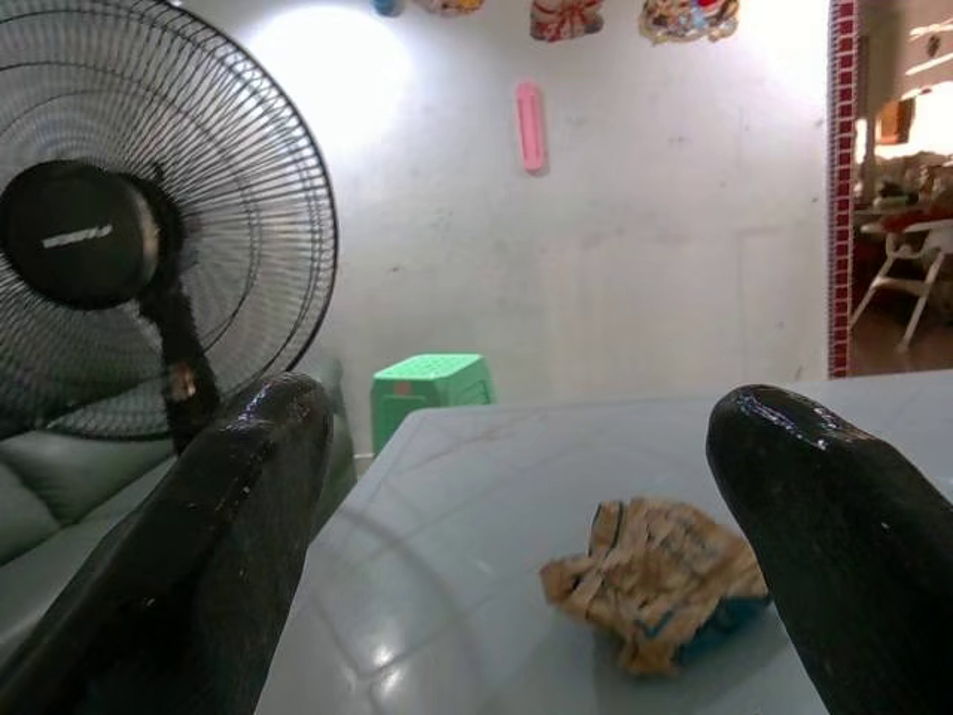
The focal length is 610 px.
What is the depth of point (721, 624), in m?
0.320
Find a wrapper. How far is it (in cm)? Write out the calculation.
Position in the image: (663, 578)
Opposite edges: (593, 523), (724, 640)
Apparent size = sqrt((724 - 593)^2 + (640 - 523)^2) = 176 px
Real size: about 9.9 cm
Depth = focal length * real size / apparent size = 610 * 9.9 / 176 = 34.3 cm
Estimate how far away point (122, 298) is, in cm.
55.5
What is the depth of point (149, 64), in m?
0.550
